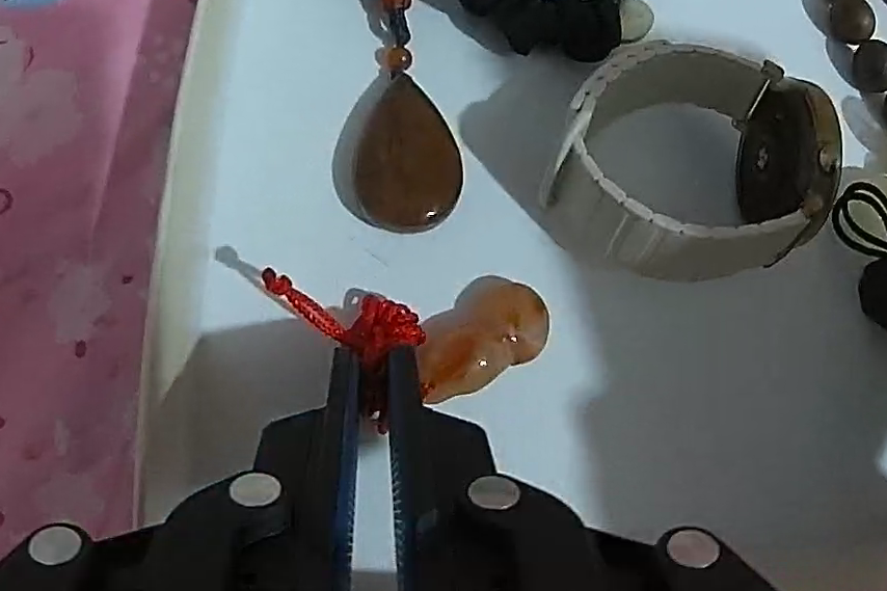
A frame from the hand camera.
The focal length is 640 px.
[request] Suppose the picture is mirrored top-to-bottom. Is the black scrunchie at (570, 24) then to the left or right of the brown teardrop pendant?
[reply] right
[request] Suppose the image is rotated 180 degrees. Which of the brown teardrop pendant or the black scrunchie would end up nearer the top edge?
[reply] the brown teardrop pendant
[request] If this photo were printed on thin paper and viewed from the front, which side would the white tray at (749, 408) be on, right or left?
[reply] right
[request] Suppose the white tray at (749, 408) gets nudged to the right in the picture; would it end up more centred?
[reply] no
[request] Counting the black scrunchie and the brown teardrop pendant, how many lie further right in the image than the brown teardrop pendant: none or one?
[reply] one
